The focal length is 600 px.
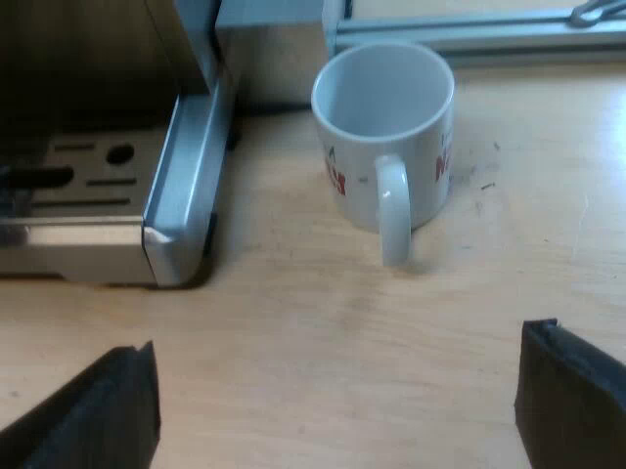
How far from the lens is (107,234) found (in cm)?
36.9

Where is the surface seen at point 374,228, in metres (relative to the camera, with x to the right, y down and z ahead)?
(0.035, -0.012, 0.401)

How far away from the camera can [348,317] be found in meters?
0.38

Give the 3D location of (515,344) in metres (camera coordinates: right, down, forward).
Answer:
(0.113, 0.058, 0.351)

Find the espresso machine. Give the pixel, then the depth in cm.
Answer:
(186, 186), 38.3 cm

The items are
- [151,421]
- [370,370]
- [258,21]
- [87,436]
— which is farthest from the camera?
[258,21]

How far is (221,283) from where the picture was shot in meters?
0.40

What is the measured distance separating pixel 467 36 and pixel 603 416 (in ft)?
1.40

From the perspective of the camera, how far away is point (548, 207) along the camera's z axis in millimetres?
399

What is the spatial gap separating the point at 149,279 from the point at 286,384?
11.5cm

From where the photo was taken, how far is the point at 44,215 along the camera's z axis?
0.38 m

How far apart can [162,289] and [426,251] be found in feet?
0.59

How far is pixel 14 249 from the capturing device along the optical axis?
386 millimetres

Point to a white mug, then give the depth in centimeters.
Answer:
(383,107), 40.2 centimeters

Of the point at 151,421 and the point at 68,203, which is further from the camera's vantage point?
the point at 68,203

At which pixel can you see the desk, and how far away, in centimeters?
(322, 332), 37.2 centimeters

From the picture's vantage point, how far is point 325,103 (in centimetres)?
36.5

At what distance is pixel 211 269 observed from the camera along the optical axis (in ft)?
1.34

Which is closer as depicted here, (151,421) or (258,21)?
(151,421)

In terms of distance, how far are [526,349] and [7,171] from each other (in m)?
0.41
